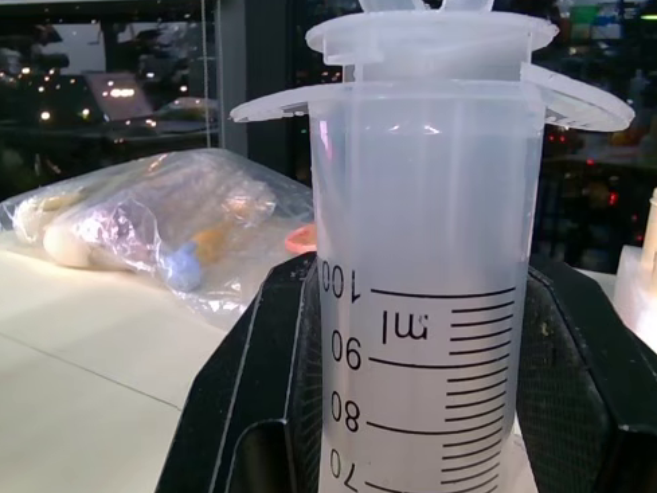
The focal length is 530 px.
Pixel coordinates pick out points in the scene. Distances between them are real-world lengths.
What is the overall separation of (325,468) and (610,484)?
4.2 centimetres

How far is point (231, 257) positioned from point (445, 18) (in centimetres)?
44.2

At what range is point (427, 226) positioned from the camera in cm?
7.0

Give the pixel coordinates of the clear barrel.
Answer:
[415, 323]

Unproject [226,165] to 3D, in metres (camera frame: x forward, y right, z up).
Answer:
(0.601, -0.115, 0.091)

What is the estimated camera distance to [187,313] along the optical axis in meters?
0.436

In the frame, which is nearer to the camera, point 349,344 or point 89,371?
point 349,344

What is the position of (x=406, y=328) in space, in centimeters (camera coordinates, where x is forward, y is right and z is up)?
(7.3, 1.1, -1.1)

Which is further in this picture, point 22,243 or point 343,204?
point 22,243

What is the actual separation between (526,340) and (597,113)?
0.112ft

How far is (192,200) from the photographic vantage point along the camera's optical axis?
56.4 cm

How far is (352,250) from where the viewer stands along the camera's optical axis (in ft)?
0.245

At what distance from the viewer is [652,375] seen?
0.201 feet

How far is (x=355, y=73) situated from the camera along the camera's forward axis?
76 millimetres

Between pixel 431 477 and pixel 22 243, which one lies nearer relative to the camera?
pixel 431 477

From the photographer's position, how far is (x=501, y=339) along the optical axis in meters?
0.076

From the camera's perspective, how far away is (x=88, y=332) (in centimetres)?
41.3
